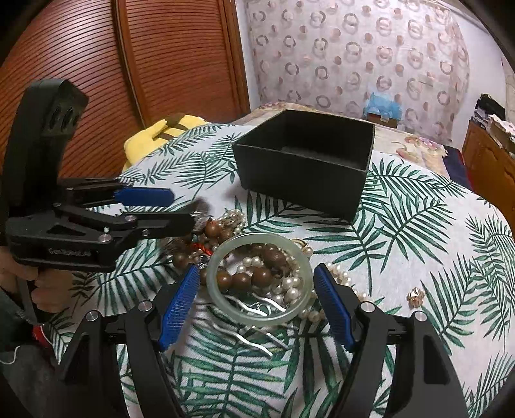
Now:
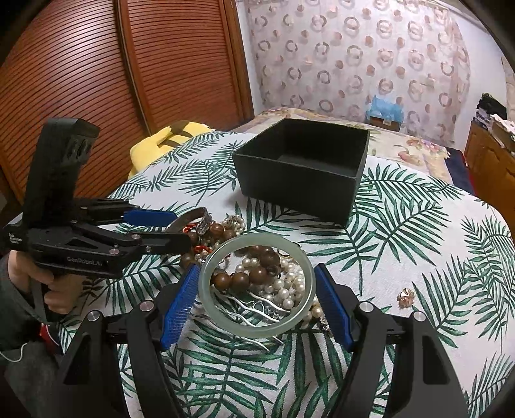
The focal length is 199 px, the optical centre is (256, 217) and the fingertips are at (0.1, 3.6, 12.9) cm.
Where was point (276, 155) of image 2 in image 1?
[278, 146]
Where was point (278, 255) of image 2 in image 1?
[283, 254]
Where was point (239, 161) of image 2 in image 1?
[239, 151]
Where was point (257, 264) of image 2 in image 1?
[261, 264]
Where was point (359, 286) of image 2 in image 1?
[368, 286]
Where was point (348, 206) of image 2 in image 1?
[356, 201]
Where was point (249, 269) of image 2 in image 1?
[251, 270]
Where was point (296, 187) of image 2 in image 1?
[302, 179]
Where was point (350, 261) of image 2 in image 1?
[358, 259]
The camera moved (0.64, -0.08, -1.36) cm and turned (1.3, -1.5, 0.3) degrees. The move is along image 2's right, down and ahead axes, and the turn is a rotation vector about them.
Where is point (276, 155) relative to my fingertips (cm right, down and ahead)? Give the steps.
In image 1: (278, 146)
Lens distortion: small
Without the rotation = (278, 146) rotated by (-1.3, 1.5, -0.3) degrees = (283, 151)
Parallax in x = 283 − 276 = 7 px, too small to triangulate
Depth by eye ≈ 28.1 cm
Right of the camera ≈ 3.0 cm
Down from the camera ≈ -9.1 cm
From the fingertips = (right, down, depth) − fingertips = (3.0, -9.1, 28.1) − (0.1, 3.6, 12.9) = (2.9, -12.7, 15.2) cm
Between the fingers? no
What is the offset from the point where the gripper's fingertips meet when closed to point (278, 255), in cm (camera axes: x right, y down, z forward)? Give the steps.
In image 1: (283, 254)
Lens distortion: small
Without the rotation = (283, 254) rotated by (-1.3, 1.5, -0.3) degrees = (289, 259)
Parallax in x = 289 − 278 = 11 px
Pixels from centre = 289 − 256 = 33 px
Depth = (focal length × move right − pixels from centre × move ahead) ÷ parallax = (199 × 0.64 − 33 × (-1.36)) ÷ 11 = (127.36 − (-44.88)) ÷ 11 = 172.24 ÷ 11 = 15.7 cm
Right of the camera = (x − centre x) × depth ÷ focal length = (278 − 256) × 15.7 ÷ 199 = 1.7 cm
Down from the camera = (y − centre y) × depth ÷ focal length = (255 − 217) × 15.7 ÷ 199 = 3.0 cm
From the fingertips = (right, down, depth) − fingertips = (1.7, 3.0, 15.7) − (0.1, 3.6, 12.9) = (1.6, -0.6, 2.8) cm
Between the fingers? no
